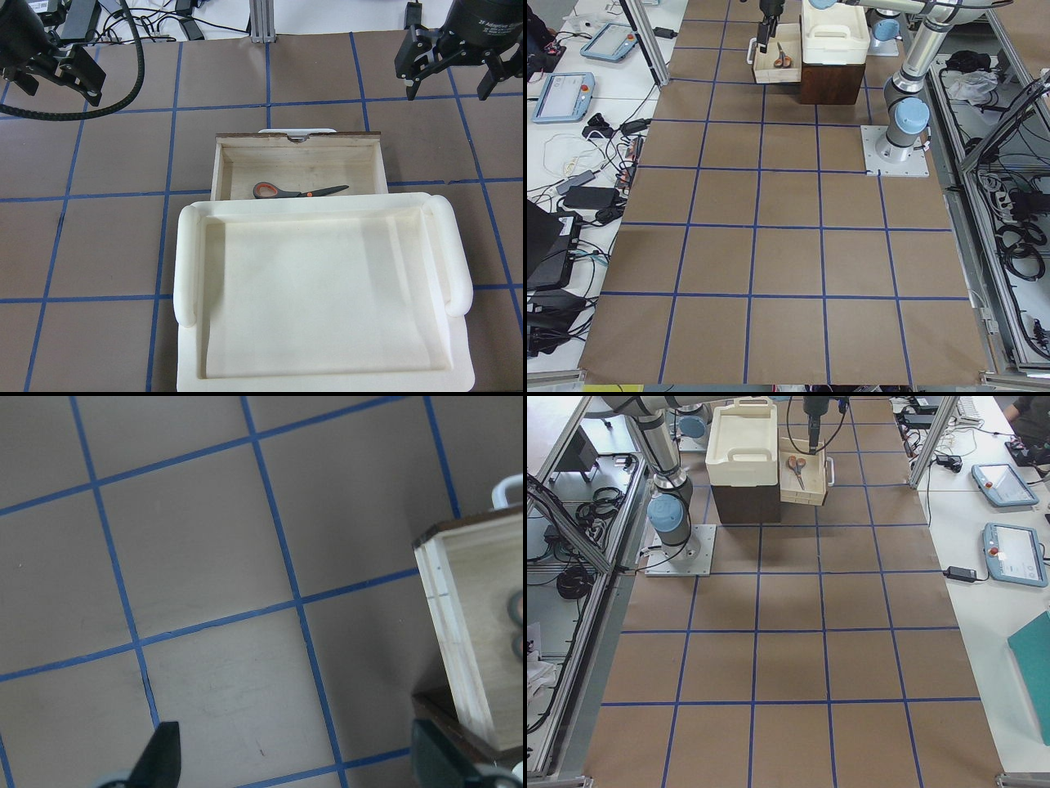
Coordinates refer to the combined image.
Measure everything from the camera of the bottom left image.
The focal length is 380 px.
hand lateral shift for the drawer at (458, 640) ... right: 18 cm
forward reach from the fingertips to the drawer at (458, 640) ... 21 cm
